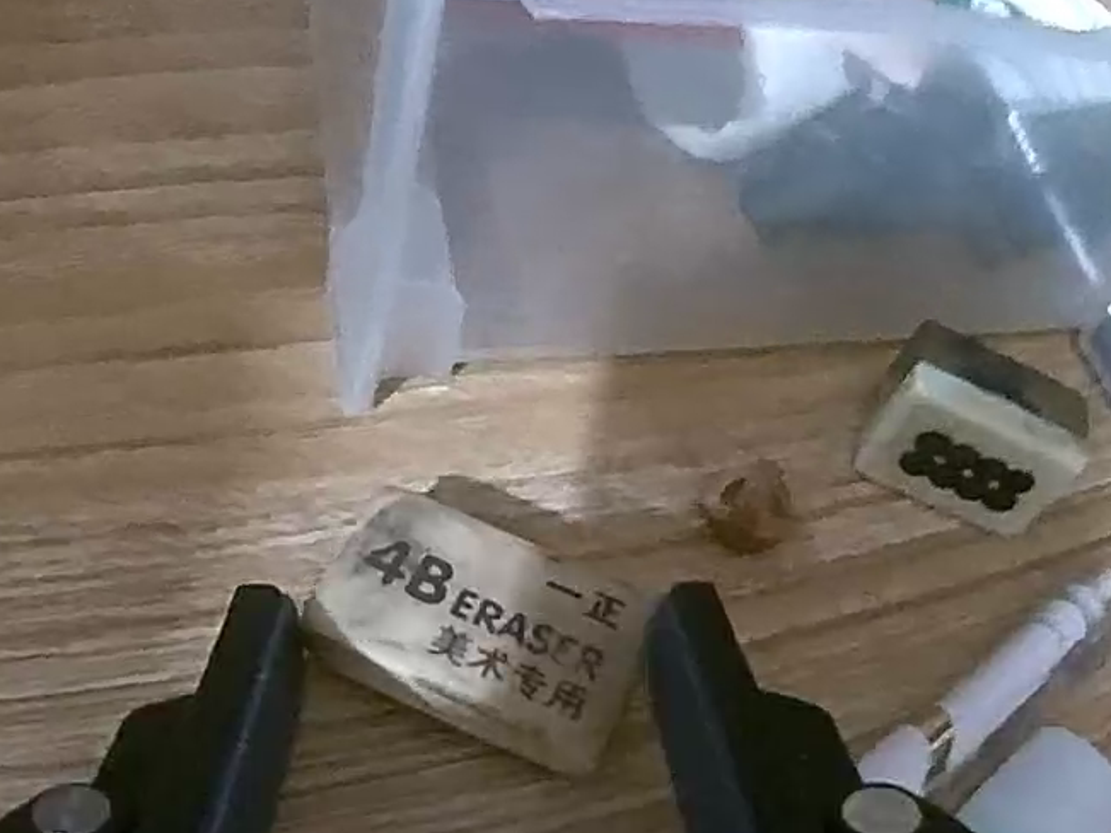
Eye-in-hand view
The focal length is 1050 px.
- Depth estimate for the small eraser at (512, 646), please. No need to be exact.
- 12 centimeters.
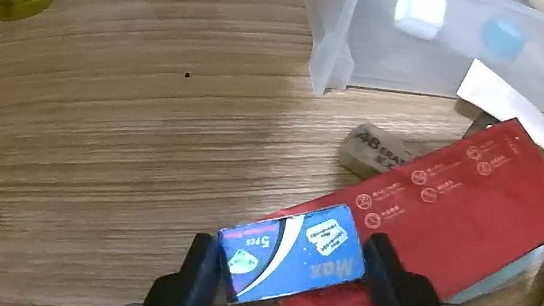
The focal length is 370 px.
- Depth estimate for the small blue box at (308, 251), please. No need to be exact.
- 12 centimeters.
